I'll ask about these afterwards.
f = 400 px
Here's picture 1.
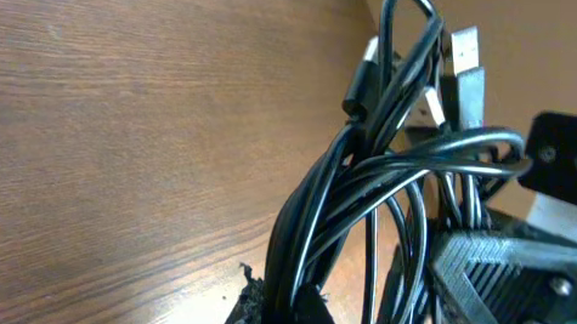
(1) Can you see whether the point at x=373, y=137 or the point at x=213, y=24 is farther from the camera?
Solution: point at x=213, y=24
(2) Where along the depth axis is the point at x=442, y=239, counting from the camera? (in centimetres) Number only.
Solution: 14.4
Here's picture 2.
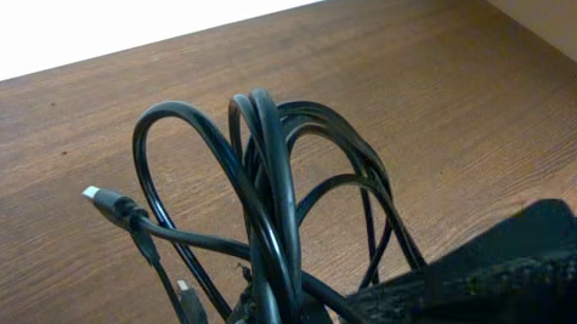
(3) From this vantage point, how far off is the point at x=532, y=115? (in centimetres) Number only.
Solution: 56.5
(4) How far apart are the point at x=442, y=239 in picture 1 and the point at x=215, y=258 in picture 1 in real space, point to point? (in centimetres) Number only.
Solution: 25.8
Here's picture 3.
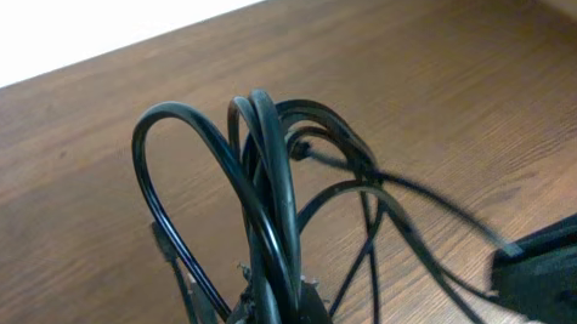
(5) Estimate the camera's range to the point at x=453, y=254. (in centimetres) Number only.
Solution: 36.8
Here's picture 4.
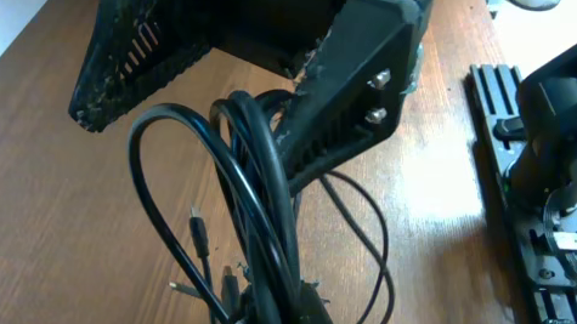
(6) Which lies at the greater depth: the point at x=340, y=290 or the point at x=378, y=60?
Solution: point at x=340, y=290
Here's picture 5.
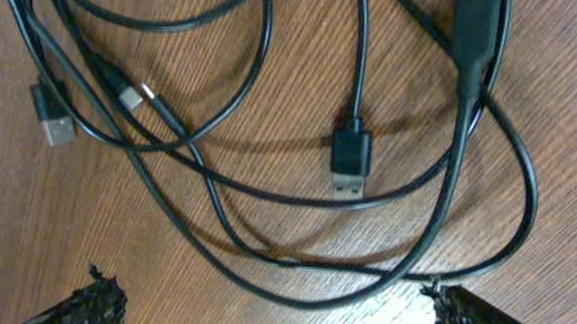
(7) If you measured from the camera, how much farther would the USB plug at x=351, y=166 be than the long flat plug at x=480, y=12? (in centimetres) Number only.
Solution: 3.0
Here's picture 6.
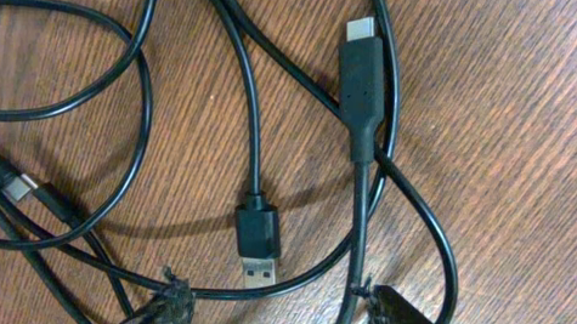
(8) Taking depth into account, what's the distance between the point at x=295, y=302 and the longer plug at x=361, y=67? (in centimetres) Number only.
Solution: 8.6
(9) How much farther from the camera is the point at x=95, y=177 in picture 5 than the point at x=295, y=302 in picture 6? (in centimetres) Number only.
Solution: 5.7
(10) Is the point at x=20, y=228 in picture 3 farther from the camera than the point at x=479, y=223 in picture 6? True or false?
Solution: True.
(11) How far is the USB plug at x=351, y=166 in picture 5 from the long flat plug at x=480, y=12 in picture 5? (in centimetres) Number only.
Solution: 6.4
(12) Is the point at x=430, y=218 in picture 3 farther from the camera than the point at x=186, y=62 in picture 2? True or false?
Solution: False.
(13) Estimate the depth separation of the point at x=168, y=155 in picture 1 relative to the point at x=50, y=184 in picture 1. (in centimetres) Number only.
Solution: 8.2
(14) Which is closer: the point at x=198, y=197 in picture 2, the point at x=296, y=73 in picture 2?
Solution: point at x=198, y=197 in picture 2
